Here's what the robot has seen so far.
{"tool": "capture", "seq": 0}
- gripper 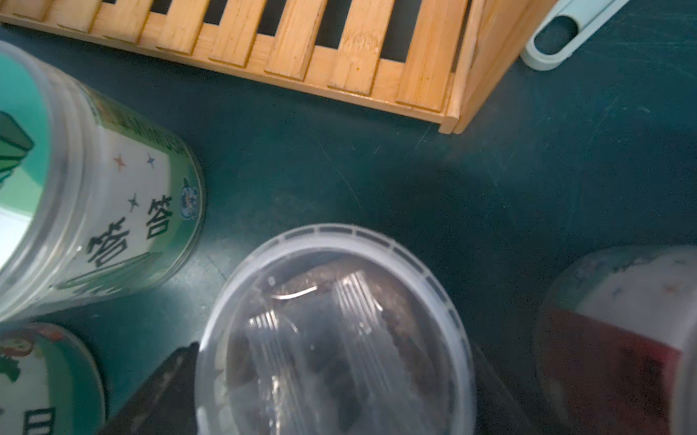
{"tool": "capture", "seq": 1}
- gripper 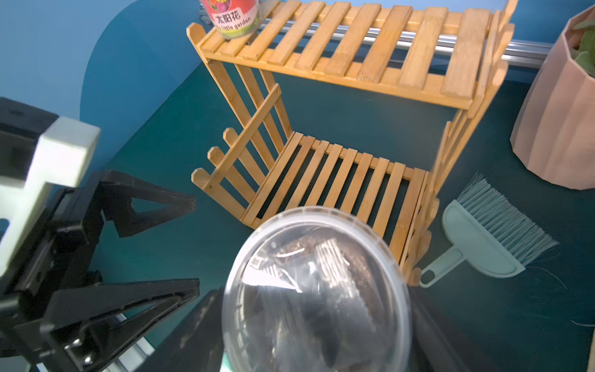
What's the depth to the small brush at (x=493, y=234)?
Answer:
14.3 inches.
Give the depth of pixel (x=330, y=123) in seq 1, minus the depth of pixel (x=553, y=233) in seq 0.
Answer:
14.5 inches.
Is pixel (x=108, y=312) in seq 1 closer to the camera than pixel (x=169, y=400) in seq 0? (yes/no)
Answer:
No.
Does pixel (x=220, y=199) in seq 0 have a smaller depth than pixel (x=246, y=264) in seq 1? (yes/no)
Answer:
No.
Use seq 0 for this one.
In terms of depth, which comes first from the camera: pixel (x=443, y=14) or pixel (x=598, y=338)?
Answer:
Pixel (x=598, y=338).
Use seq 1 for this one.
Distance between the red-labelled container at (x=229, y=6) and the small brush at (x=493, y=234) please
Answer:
18.3 inches.
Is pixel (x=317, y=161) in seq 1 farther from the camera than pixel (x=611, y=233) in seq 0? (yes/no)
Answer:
Yes.
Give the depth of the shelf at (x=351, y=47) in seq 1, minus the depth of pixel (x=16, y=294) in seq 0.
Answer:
4.5 inches.
